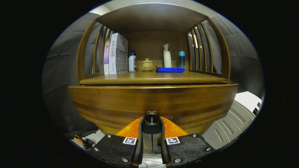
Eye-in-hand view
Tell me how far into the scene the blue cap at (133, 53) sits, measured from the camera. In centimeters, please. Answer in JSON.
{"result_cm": 36.6}
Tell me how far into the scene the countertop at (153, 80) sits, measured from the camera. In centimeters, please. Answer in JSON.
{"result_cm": 19.2}
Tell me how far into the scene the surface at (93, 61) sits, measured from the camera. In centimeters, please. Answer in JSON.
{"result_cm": 26.2}
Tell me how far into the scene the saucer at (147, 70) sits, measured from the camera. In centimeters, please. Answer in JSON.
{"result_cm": 40.0}
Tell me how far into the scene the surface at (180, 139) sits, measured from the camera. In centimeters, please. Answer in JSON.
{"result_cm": 6.0}
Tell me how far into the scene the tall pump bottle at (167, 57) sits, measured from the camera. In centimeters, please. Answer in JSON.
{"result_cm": 40.7}
